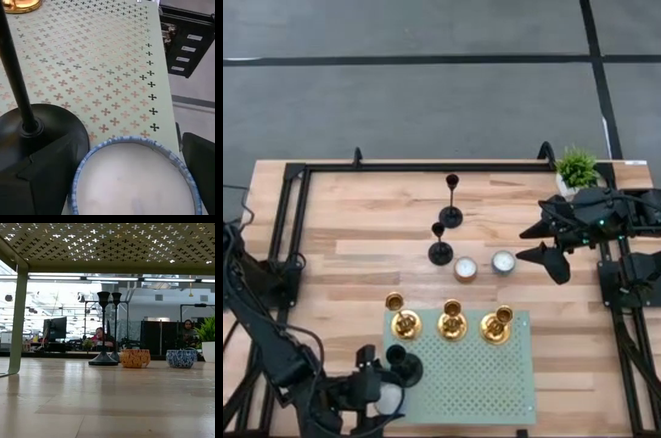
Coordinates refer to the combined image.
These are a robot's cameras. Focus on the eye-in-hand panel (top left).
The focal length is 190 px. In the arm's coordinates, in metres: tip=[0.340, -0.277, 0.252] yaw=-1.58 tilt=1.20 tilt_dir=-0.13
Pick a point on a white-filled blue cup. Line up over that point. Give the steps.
White-filled blue cup: pixel (134, 178)
Where the gripper would land: (131, 142)
Error right in the image ≈ 0.000 m
Error up in the image ≈ -0.021 m
Image right, in the arm's axes = (cos(yaw), sin(yaw)) = (cos(-1.58), sin(-1.58)) = (-0.009, -1.000)
Image up, in the arm's axes = (-sin(yaw), cos(yaw)) = (1.000, -0.009)
Move = error right × image right + error up × image up = 0.000 × (-0.009, -1.000) + (-0.021) × (1.000, -0.009) = (-0.021, 0.000) m
Goal = tip + move = (0.340, -0.277) + (-0.021, 0.000) = (0.319, -0.277) m
Length of the move = √((-0.021)² + 0.000²) = 0.021 m
Lined up before the move (within 0.02 m)? 0.021 ≥ 0.02, so no
